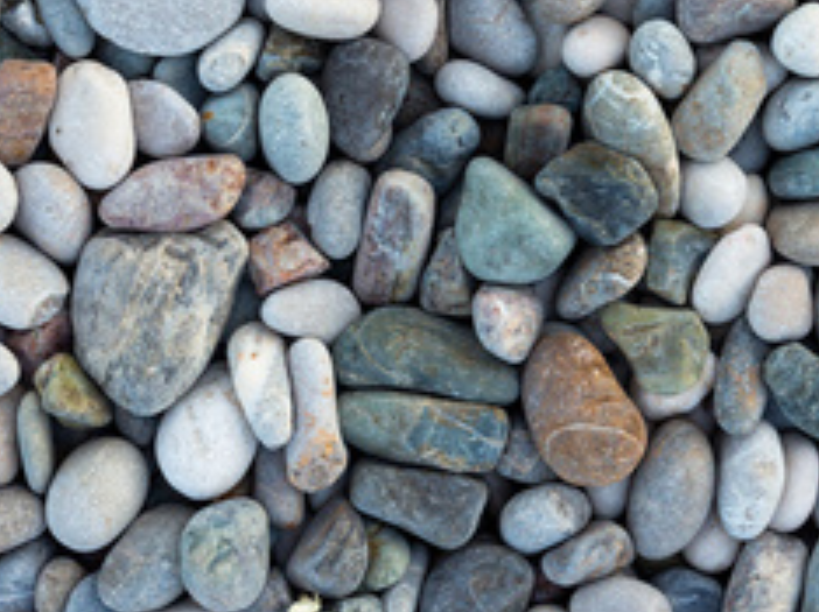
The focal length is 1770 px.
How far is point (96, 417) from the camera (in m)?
0.517
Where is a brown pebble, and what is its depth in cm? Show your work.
Position in the image: (579, 414)
Opposite edges: (544, 337), (610, 484)
Size in pixels = sqrt((610 - 544)^2 + (484 - 337)^2) = 161 px
Actual size: about 4.6 cm
Distance from the camera = focal length * actual size / size in pixels = 1770 * 4.6 / 161 = 50.6 cm
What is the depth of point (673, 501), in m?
0.516
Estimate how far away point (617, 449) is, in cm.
50.9
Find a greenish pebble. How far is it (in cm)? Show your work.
Position in the image: (421, 358)
Opposite edges: (337, 340), (519, 379)
Size in pixels = sqrt((519 - 337)^2 + (379 - 340)^2) = 186 px
Actual size: about 5.4 cm
Distance from the camera = focal length * actual size / size in pixels = 1770 * 5.4 / 186 = 51.4 cm
